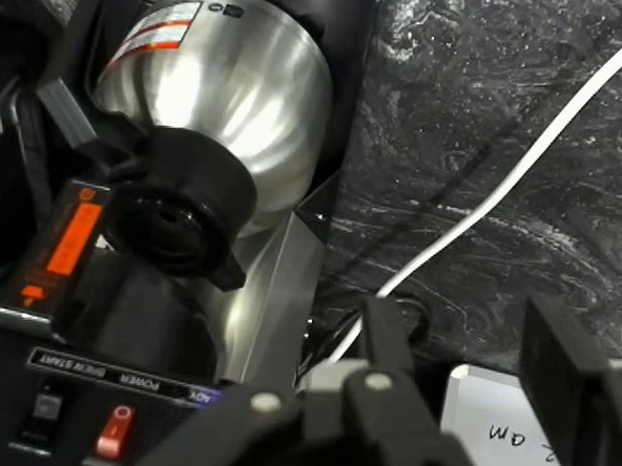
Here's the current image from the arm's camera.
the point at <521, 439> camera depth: 85.1 cm.
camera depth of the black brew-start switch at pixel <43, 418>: 29.9 cm.
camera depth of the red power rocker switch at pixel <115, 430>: 29.9 cm.
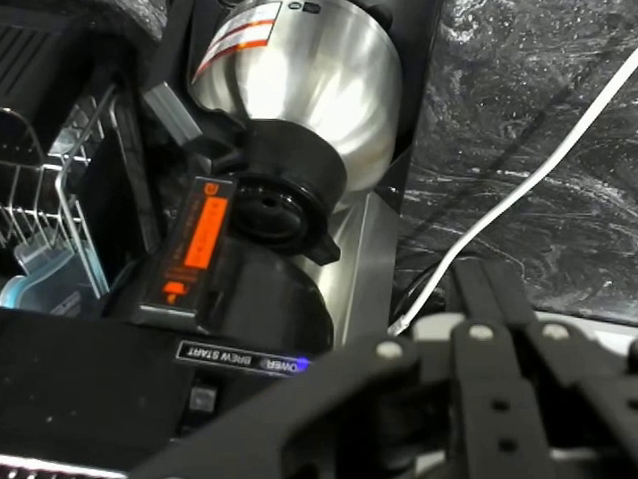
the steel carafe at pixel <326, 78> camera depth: 47.2 cm.
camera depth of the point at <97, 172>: 60.0 cm.
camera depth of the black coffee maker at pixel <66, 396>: 26.8 cm.
